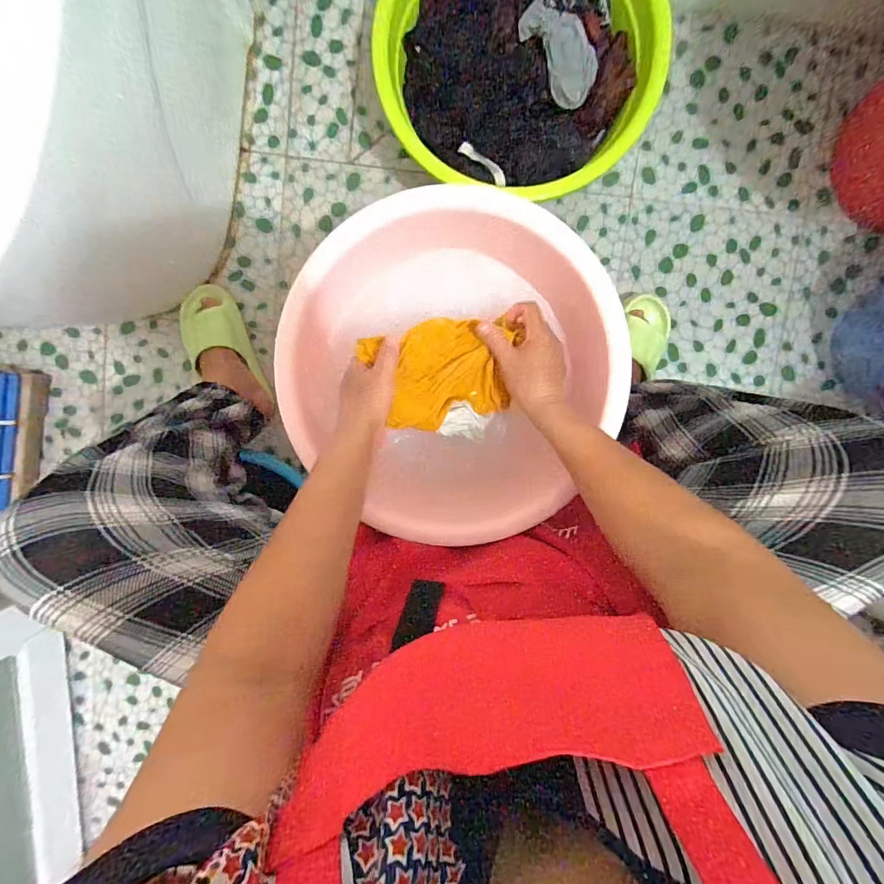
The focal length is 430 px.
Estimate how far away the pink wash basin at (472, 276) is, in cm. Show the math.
Opposite edges: (452, 186), (452, 546)
True span ~ 44.2 cm
Span in pixels = 546 - 186 = 360 px
Distance = focal length * true span / span in pixels = 430 * 44.2 / 360 = 52.8 cm
